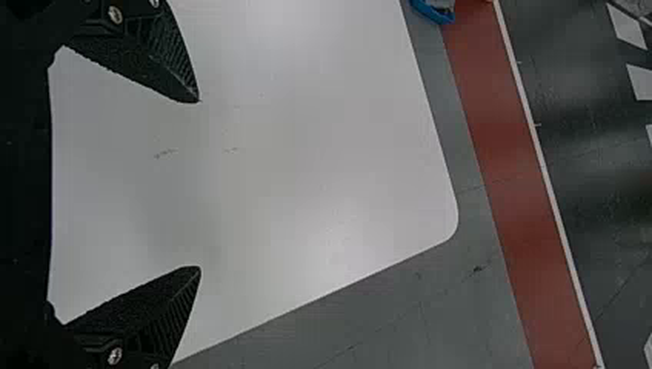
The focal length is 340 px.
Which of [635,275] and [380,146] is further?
[635,275]

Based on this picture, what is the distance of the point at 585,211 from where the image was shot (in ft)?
9.162

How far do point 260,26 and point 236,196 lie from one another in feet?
0.524

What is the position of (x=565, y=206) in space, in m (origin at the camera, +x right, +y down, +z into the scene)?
(1.828, 0.185, 2.583)

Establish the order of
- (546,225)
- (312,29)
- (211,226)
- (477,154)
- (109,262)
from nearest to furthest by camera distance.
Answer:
(109,262) < (211,226) < (312,29) < (477,154) < (546,225)

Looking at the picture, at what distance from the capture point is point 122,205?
0.705ft

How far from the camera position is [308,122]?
1.032 ft

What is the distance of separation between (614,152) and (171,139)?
466.5 cm

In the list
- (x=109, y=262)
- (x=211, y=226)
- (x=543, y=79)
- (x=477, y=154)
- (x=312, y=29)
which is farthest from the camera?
(x=543, y=79)

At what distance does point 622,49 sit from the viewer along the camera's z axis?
15.710 feet

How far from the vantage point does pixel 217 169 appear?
25.6 centimetres

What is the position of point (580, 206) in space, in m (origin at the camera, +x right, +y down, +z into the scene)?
(2.079, 0.198, 2.756)

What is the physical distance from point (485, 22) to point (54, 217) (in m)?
2.842

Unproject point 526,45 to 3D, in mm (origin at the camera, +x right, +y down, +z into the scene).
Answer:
(1653, -1164, 2794)

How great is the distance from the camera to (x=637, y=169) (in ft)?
13.156

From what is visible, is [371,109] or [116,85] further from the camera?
[371,109]

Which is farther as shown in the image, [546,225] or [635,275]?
[635,275]

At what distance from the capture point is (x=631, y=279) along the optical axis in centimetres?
309.3

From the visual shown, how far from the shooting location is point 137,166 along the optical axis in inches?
8.84

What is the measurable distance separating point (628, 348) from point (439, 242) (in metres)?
3.512

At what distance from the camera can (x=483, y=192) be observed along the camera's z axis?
1951 mm

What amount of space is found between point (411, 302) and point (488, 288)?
613 millimetres

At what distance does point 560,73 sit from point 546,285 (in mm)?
2109
